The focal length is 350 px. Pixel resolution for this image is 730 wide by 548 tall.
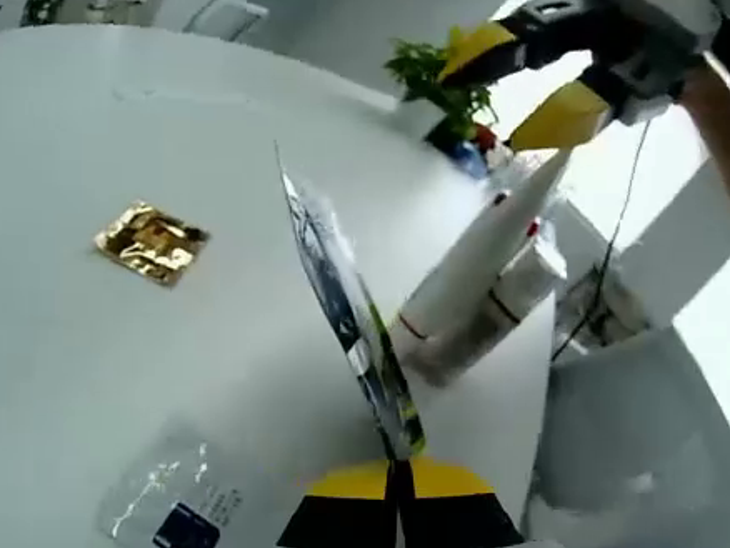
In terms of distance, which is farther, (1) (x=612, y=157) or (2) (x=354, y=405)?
(1) (x=612, y=157)

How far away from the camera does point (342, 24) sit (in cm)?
225.5

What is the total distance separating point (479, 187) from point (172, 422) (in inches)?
41.67

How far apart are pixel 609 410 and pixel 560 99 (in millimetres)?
314

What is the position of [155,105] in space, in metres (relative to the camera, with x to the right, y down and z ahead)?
(-0.252, -0.208, 0.336)

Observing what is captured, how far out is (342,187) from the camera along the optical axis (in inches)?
16.66

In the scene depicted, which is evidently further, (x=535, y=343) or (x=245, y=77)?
(x=245, y=77)

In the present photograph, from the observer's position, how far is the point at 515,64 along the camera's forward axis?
14.6 cm

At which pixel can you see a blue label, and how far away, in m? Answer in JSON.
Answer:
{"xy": [179, 508], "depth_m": 0.104}

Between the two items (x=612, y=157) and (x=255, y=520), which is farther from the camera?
(x=612, y=157)

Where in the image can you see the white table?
(4, 317)

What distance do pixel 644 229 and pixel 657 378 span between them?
7.045ft

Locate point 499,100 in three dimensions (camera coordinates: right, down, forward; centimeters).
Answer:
(84.8, -115.8, 200.2)

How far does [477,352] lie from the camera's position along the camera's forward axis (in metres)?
0.220

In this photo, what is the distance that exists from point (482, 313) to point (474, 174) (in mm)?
1016

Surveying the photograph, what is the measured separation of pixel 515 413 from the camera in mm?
276

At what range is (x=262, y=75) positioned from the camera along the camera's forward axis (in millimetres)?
688

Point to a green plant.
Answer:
[440, 72]

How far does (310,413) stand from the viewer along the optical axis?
0.578ft

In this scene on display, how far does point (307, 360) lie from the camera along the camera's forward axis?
20.2 cm

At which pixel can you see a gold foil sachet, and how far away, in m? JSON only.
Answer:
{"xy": [154, 242], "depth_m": 0.201}
